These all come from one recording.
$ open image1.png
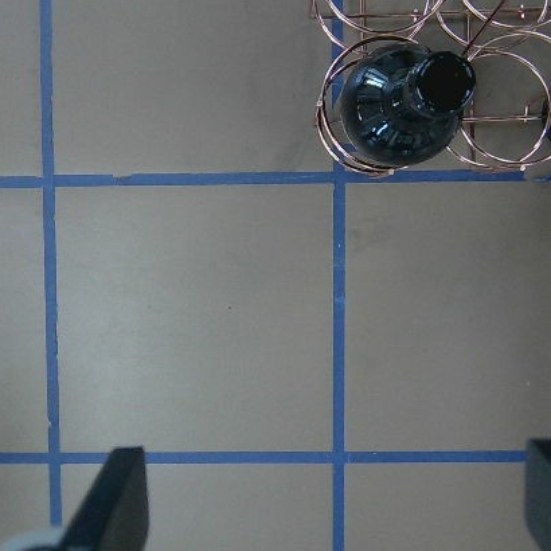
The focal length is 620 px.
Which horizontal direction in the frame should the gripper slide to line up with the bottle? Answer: right
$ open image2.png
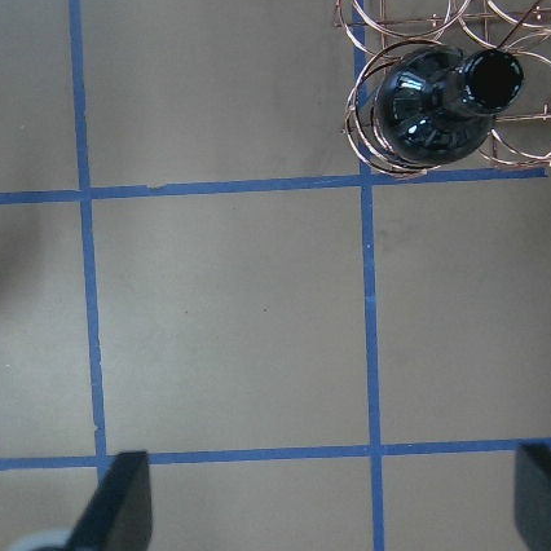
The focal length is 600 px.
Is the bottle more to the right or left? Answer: right
